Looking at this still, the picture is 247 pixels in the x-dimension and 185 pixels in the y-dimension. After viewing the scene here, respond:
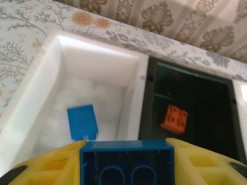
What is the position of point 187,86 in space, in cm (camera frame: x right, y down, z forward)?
(9.1, -0.8, 21.6)

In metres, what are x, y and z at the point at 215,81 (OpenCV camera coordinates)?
(0.119, -0.015, 0.196)

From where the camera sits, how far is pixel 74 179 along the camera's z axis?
0.068 m

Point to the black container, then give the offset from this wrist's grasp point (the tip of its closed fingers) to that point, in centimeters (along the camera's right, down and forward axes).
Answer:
(193, 88), offset (9.8, -4.0, 12.4)

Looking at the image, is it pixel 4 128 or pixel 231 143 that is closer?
pixel 4 128

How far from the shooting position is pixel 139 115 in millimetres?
152

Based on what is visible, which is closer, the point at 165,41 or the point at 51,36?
the point at 51,36

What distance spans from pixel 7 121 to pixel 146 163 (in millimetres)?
125

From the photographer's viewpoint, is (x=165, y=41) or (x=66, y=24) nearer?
(x=66, y=24)

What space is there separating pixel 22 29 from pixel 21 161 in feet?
0.714

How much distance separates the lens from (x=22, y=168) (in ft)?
0.203

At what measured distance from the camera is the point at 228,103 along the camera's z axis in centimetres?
18.8

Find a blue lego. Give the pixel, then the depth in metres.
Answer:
(127, 166), 0.074 metres

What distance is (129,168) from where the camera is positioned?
0.074m

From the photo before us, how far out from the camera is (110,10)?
0.316 metres

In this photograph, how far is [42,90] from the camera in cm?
17.1

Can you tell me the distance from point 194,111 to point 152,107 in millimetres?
128

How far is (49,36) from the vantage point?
6.71 inches

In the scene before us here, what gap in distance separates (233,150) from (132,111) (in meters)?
0.122
